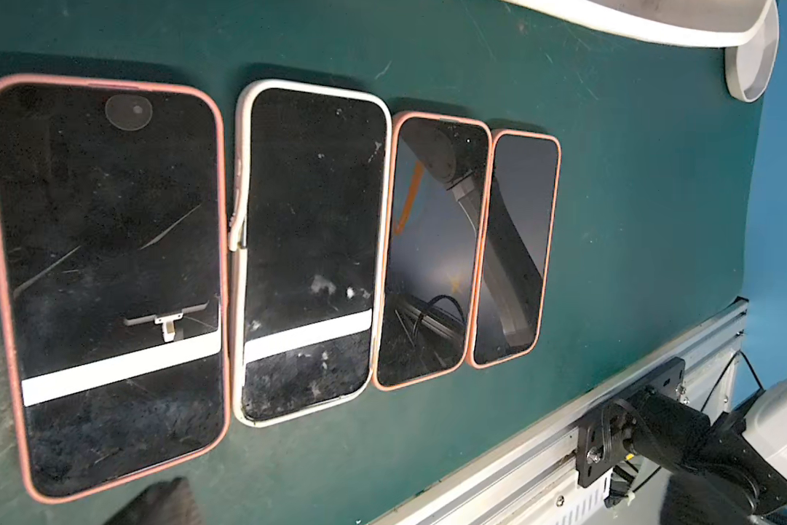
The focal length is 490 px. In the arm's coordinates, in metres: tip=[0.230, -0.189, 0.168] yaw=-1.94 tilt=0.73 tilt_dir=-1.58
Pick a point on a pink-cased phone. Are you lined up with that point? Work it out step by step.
Pink-cased phone: pixel (0, 85)
Spot straight below the gripper: (203, 264)
Error right in the image ≈ -0.055 m
Error up in the image ≈ 0.070 m
Image right, in the arm's axes = (cos(yaw), sin(yaw)) = (cos(-1.94), sin(-1.94)) = (-0.361, -0.933)
Image up, in the arm's axes = (-sin(yaw), cos(yaw)) = (0.933, -0.361)
Move = error right * image right + error up * image up = -0.055 * (-0.361, -0.933) + 0.070 * (0.933, -0.361) = (0.085, 0.026) m
Target = tip + move = (0.230, -0.189) + (0.085, 0.026) = (0.315, -0.163) m
Length of the move = sqrt(0.085^2 + 0.026^2) = 0.089 m
Lined up (within 0.02 m)? 0.089 >= 0.02, so no
